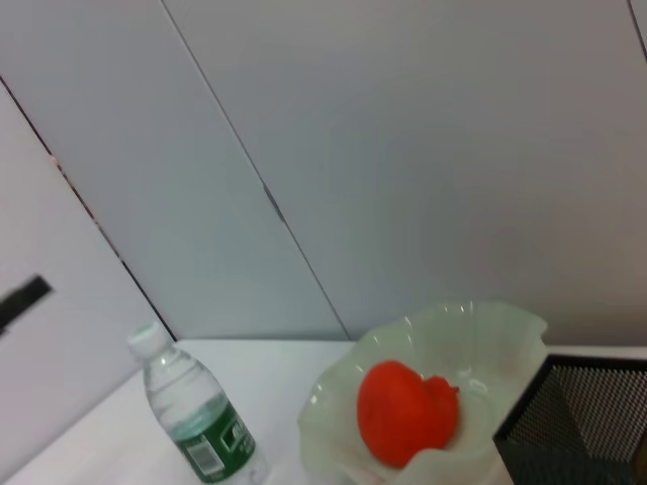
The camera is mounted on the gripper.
Estimate the distance that separates the surface at (75, 289) and the surface at (616, 236).
A) 75.1cm B) 13.6cm C) 24.0cm D) 42.5cm
Answer:
A) 75.1cm
Quick one: depth of the surface at (618, 22)?
A) 137.2cm B) 40.3cm C) 74.3cm
Answer:
B) 40.3cm
I want to know how far the surface at (96, 144) is from the camera.
A) 9.9cm B) 40.7cm C) 82.4cm D) 20.1cm
Answer:
C) 82.4cm
Depth of the surface at (54, 333) from the viewer?
A) 89.7cm B) 56.7cm C) 35.9cm
Answer:
A) 89.7cm
Give me the range from the camera to the surface at (200, 330).
A) 157.3cm B) 95.4cm
Answer:
B) 95.4cm
How far apart, point to point, are the surface at (627, 23) and the surface at (96, 144)?
A) 65.9cm B) 30.3cm
Answer:
A) 65.9cm
I need to know if the surface at (75, 289) is closer than 200cm to the camera.
A) Yes B) No
Answer:
A) Yes
Please tell me the depth of the surface at (616, 236) as seen from the camera.
A) 34.1cm B) 16.9cm C) 48.4cm D) 24.0cm
Answer:
C) 48.4cm
